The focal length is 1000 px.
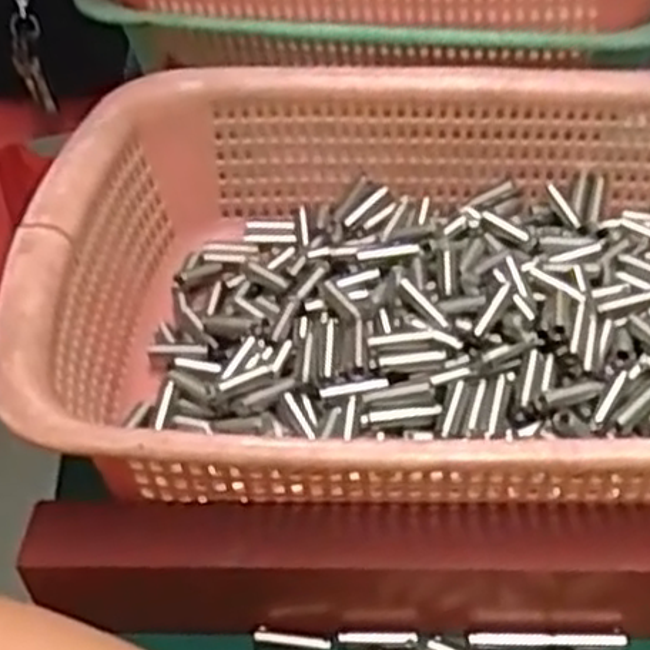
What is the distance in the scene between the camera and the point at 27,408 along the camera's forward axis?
0.29 meters

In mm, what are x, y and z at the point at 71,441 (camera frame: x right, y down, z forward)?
(-70, 33, 282)

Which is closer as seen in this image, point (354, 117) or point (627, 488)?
point (627, 488)

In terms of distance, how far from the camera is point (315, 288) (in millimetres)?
402

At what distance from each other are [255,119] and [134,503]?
19.3 centimetres

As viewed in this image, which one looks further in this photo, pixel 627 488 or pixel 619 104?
pixel 619 104

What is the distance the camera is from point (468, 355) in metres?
0.36

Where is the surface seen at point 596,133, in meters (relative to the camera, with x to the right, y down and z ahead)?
(0.118, -0.083, 0.438)

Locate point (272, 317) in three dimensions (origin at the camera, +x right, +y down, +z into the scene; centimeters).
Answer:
(-2.0, -0.3, 39.4)

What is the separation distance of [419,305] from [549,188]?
11.2 centimetres

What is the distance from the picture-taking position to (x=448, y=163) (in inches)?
17.72

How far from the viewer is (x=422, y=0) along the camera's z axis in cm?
44.7

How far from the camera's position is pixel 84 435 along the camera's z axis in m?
0.28

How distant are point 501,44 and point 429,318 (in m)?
0.14

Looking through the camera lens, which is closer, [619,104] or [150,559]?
[150,559]

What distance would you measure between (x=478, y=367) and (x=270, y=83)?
6.25 inches

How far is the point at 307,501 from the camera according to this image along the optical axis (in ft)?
1.02

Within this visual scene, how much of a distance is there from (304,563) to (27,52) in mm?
938

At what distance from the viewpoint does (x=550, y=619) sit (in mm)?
309

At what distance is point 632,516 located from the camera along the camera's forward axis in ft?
0.98

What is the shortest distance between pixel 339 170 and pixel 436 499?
0.19 meters
